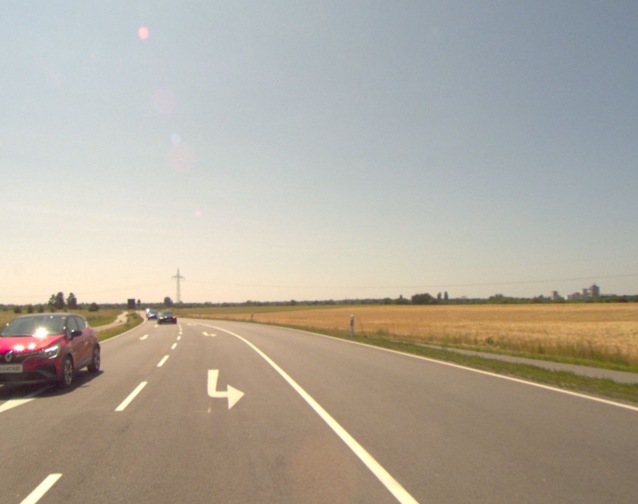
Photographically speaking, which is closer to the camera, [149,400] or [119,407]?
[119,407]

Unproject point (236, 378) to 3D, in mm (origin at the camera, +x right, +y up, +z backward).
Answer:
(-1972, -2945, -11224)

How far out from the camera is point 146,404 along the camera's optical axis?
824cm

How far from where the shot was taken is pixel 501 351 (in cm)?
2317

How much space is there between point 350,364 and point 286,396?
16.0 ft

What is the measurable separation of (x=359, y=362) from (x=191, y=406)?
663 cm

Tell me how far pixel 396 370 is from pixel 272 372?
298 cm

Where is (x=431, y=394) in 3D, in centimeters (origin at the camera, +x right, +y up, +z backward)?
(191, -255, -911)

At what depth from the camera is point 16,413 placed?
741 centimetres

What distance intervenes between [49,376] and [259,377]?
461 cm

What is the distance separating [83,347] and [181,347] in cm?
958

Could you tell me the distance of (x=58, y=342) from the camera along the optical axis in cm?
951

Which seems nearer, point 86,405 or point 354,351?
point 86,405

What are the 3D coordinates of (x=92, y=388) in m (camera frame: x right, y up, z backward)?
(-5.01, -2.98, -10.06)

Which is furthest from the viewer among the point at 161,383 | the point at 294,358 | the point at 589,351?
the point at 589,351

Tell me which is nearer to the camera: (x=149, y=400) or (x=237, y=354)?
(x=149, y=400)

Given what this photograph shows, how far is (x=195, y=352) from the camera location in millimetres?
17772

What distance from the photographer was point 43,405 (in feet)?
26.8

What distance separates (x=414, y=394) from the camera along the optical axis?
358 inches

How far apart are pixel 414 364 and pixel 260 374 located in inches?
164

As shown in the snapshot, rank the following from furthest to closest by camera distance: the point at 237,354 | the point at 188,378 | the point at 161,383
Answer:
the point at 237,354, the point at 188,378, the point at 161,383

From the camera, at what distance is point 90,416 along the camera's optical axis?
23.8 feet

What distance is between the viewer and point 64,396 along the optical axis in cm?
903
